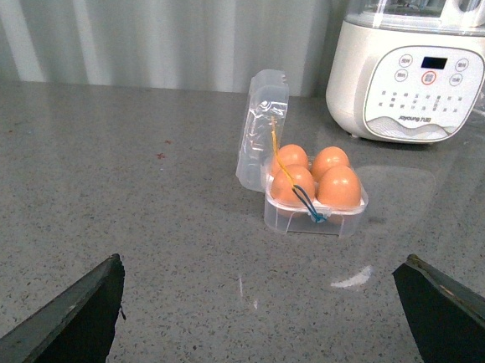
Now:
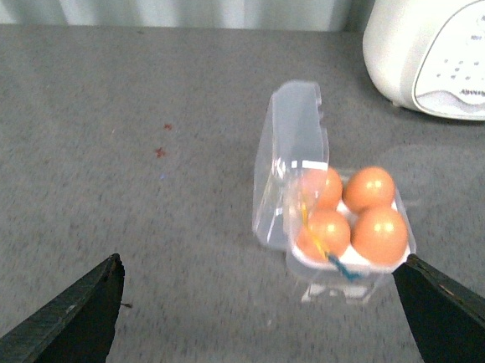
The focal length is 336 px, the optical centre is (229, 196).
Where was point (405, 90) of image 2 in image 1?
[357, 118]
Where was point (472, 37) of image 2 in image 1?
[398, 74]
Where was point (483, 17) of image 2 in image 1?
[403, 60]
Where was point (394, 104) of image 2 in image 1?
[353, 136]
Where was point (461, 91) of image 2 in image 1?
[400, 117]
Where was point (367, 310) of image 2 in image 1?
[333, 252]
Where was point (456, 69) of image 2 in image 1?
[393, 99]
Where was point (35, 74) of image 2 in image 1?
[58, 109]
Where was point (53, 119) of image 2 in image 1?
[71, 134]
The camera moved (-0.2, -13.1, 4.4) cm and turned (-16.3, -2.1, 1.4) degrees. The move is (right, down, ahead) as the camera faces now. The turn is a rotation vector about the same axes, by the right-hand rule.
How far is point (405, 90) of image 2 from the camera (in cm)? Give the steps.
Same point in image 1: (357, 118)
Lens distortion: small
Corrected for the turn = (357, 118) rotated by (16.3, 2.1, -1.4) degrees = (384, 1)
Shift in y = 1 - 90 = -89 px
Pixels from centre = 1 - 196 = -195 px
Depth = (focal length · move down - pixels from centre · move ahead) / shift = (336 · (-13.1) - (-195) · 4.4) / (-89) = (-4401.6 - (-858)) / (-89) = -3543.6 / (-89) = 39.8 cm
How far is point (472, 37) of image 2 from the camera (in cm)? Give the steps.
Same point in image 1: (398, 74)
Lens distortion: small
Corrected for the turn = (398, 74) rotated by (16.3, 2.1, -1.4) degrees = (439, -60)
Shift in y = -60 - 37 = -97 px
Pixels from centre = -60 - 196 = -256 px
Depth = (focal length · move down - pixels from centre · move ahead) / shift = (336 · (-13.1) - (-256) · 4.4) / (-97) = (-4401.6 - (-1126.4)) / (-97) = -3275.2 / (-97) = 33.8 cm
